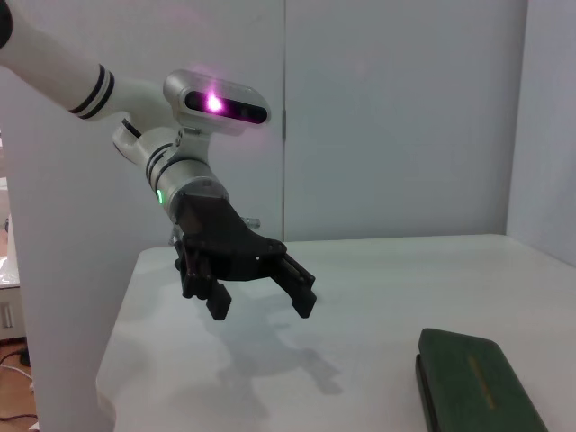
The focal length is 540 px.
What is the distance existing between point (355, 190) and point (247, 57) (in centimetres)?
26.0

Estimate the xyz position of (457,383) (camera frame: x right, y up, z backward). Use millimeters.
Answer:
(122, -125, -411)

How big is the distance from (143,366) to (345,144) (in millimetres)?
478

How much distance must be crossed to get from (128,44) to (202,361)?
0.442m

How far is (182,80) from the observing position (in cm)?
46.5

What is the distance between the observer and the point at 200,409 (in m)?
0.419

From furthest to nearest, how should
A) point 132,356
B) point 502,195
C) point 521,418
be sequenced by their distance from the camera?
point 502,195 > point 132,356 > point 521,418

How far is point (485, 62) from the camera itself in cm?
85.0

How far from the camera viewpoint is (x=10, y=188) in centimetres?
71.5

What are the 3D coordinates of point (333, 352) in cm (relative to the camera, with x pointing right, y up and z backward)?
(3.7, -12.5, -50.8)

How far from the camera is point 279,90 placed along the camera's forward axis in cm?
78.0

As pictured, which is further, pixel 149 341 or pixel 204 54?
pixel 204 54

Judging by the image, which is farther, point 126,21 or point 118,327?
point 126,21

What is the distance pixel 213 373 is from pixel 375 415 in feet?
0.460

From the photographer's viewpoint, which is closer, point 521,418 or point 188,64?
point 521,418

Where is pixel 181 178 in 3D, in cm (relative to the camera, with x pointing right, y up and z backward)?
(-9.7, 3.3, -47.0)

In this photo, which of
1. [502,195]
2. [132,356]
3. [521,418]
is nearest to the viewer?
[521,418]

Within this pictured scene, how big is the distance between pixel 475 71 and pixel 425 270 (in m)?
0.339

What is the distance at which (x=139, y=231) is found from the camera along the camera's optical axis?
2.547ft

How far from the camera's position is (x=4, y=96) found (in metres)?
0.686

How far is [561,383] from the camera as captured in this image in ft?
1.522

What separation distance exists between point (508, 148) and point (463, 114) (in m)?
0.102

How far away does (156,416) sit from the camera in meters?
0.410
